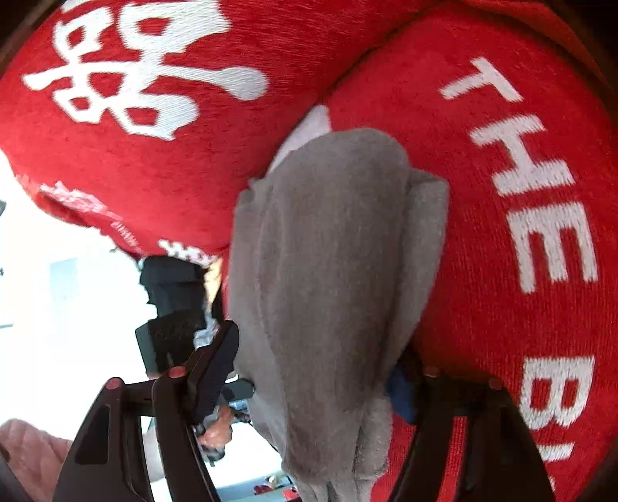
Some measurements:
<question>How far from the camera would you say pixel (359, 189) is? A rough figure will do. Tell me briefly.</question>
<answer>Seen from the camera, pixel (359, 189) lies at a depth of 9 cm.</answer>
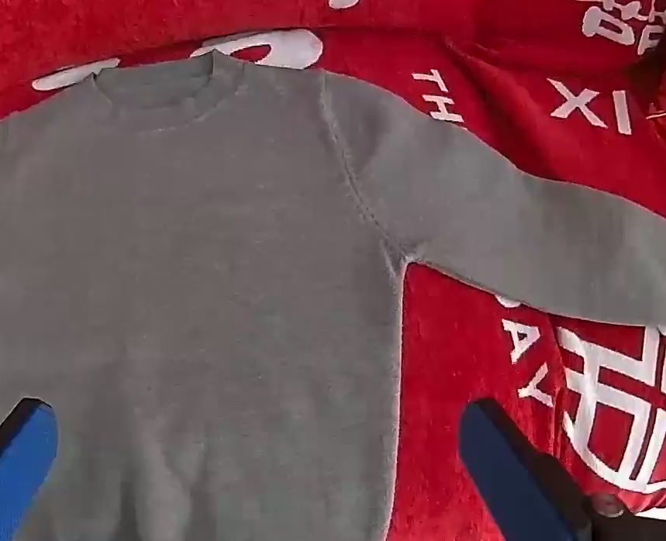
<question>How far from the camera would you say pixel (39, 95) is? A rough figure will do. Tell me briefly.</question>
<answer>Seen from the camera, pixel (39, 95) lies at a depth of 43 cm.</answer>
